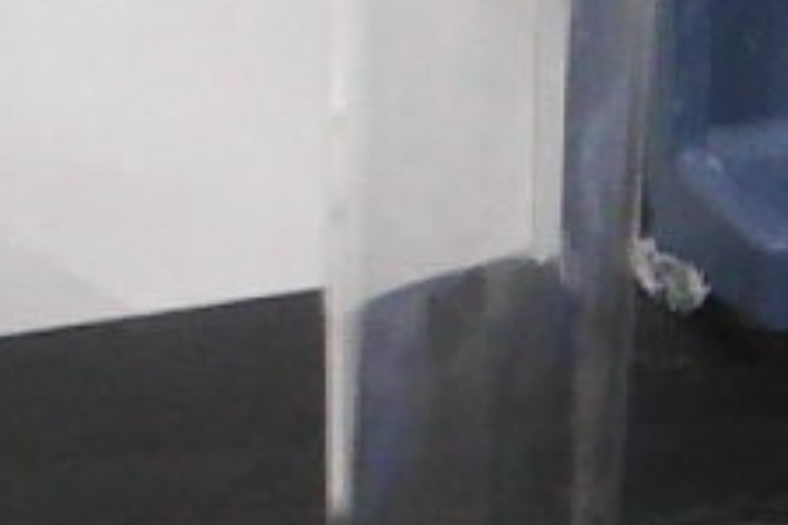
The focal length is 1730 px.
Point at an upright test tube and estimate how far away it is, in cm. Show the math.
Pixel: (478, 183)
Edge pixels: (327, 397), (625, 397)
Size in the image = 625 − 327 = 298 px
Real size ≈ 1.7 cm
Distance = focal length × real size / size in the image = 1730 × 1.7 / 298 = 9.9 cm
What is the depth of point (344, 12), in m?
0.092
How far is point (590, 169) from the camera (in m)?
0.094
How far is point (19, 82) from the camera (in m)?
0.598
